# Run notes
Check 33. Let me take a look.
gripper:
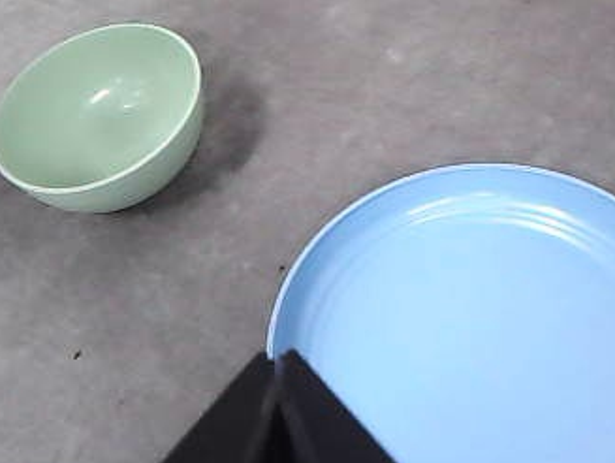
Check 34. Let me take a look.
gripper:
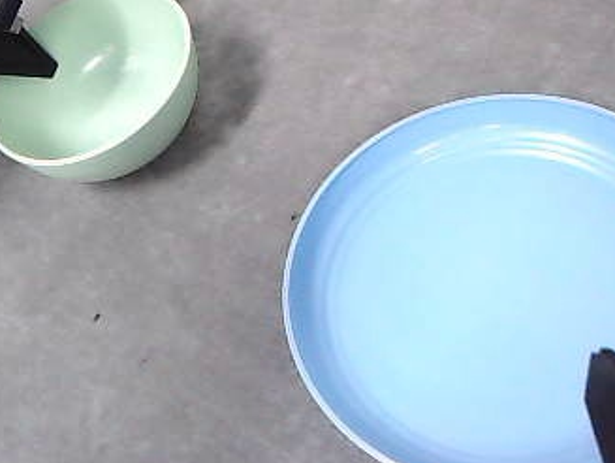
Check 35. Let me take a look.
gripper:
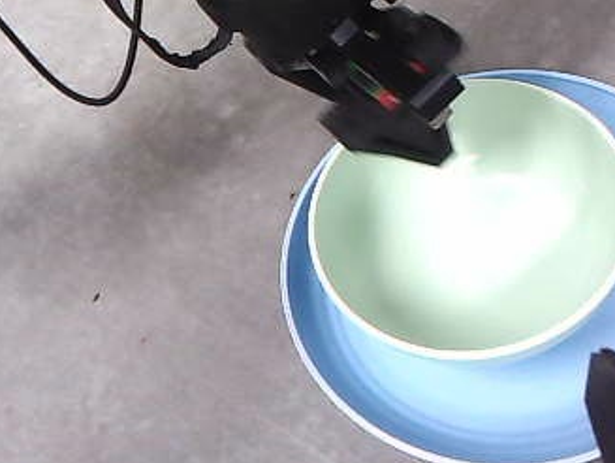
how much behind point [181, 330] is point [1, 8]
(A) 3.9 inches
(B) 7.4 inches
(B)
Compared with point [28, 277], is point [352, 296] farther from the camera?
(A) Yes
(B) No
(B)
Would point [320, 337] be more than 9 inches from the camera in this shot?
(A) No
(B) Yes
(B)
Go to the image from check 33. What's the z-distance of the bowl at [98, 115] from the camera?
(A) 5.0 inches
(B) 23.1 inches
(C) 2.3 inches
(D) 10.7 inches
(B)
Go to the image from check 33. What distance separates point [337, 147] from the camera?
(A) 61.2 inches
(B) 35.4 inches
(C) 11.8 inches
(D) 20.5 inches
(D)
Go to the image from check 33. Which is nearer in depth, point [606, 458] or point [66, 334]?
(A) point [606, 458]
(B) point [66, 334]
(A)
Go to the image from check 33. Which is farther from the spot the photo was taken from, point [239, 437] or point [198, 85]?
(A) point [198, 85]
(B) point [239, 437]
(A)
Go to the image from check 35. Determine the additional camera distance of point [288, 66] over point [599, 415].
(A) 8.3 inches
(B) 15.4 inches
(A)
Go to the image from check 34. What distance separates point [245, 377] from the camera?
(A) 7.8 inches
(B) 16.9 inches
(B)
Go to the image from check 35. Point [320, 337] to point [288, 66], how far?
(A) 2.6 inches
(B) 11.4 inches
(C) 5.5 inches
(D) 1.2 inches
(C)
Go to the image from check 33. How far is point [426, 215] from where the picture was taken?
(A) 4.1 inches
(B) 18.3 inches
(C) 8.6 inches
(B)
